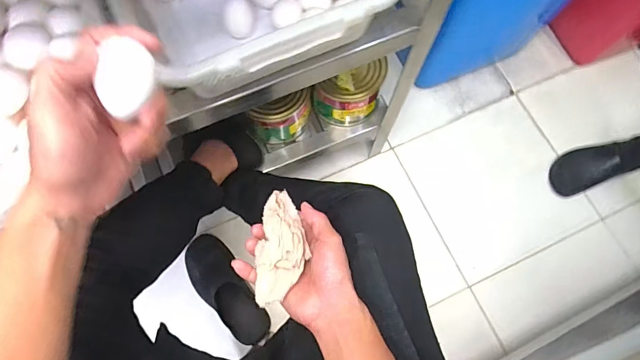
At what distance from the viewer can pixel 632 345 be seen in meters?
0.71

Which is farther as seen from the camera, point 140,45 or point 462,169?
point 462,169

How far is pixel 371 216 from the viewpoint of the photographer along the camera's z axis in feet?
1.46

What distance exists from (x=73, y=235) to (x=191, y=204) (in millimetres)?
362

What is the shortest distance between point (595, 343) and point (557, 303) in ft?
0.80

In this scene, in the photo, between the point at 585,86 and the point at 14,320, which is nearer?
the point at 14,320

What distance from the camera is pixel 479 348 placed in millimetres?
869

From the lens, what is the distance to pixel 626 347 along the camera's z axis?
71.3 centimetres

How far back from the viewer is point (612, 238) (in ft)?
3.30

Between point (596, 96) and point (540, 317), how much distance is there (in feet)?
2.23

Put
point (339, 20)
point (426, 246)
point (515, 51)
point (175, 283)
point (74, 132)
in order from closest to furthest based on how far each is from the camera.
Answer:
point (74, 132) → point (339, 20) → point (175, 283) → point (426, 246) → point (515, 51)

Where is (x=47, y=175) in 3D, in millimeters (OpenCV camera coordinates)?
(-177, -3, 247)

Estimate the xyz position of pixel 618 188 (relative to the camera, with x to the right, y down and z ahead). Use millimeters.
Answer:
(800, 22, 1019)

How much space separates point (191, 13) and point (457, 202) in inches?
30.76

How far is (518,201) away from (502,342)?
35.7 cm

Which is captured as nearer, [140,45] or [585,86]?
[140,45]

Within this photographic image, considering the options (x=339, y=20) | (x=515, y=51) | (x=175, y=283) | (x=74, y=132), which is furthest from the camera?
(x=515, y=51)

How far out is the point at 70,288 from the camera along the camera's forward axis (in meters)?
0.28

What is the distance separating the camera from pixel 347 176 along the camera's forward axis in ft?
3.47

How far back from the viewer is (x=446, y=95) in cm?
110.0

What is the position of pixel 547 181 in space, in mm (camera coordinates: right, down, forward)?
(612, 5, 1025)

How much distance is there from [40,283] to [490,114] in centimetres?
110.5

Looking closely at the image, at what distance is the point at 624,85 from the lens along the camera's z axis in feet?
3.69
